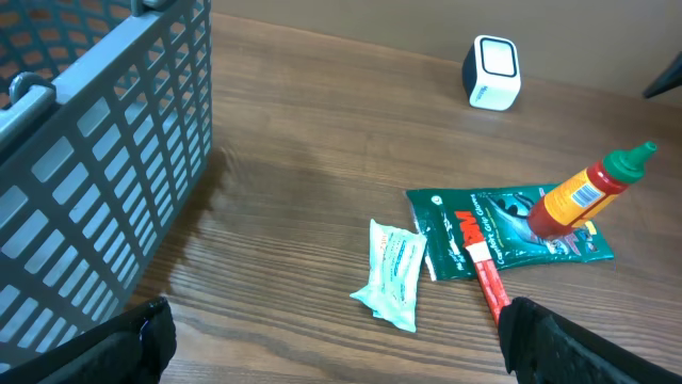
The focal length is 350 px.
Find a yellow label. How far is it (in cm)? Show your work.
Location: (571, 197)
Endpoints: (550, 215), (590, 184)
Size in the image = √((590 - 550)² + (215 - 184)²) = 51 px
Real size ≈ 6.4 cm
Depth = focal length · real size / size in the image = 350 · 6.4 / 51 = 43.9 cm
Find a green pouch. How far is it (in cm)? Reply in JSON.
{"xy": [498, 206], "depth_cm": 51.8}
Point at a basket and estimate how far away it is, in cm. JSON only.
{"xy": [104, 59], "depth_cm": 18.7}
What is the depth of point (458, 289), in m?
0.44
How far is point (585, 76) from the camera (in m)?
0.77
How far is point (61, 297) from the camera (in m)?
0.23
